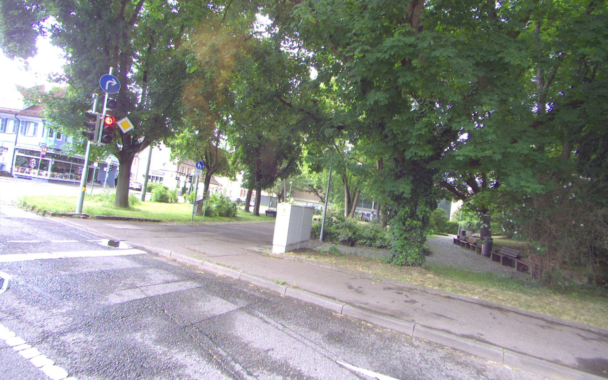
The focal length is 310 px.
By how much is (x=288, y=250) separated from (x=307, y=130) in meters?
3.67

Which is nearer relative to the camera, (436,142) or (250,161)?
(436,142)

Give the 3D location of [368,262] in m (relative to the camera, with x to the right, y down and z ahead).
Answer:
(1.73, 1.71, 8.60)

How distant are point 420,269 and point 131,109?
13814 mm

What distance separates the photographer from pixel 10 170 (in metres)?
36.8

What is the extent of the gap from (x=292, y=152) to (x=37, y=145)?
108 feet

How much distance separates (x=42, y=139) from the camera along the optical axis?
3646cm

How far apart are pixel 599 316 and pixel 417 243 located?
3.73 m

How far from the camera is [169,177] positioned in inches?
2138

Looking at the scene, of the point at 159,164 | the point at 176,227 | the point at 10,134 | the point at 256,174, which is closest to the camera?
the point at 176,227

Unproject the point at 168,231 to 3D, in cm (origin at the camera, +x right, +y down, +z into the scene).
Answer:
(-469, 110, 1068)

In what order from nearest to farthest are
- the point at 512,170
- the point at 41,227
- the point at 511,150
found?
1. the point at 511,150
2. the point at 512,170
3. the point at 41,227

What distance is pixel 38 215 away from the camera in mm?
10035

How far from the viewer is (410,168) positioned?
790 cm

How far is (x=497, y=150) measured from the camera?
228 inches

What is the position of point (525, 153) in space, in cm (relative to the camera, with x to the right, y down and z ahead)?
(401, -79, 568)

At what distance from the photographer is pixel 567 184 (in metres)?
7.06

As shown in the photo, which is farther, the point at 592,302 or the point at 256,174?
the point at 256,174

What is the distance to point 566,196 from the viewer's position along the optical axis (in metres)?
7.20

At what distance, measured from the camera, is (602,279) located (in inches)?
348

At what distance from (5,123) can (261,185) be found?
112 feet

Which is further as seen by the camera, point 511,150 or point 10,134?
point 10,134

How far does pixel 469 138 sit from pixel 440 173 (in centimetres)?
220
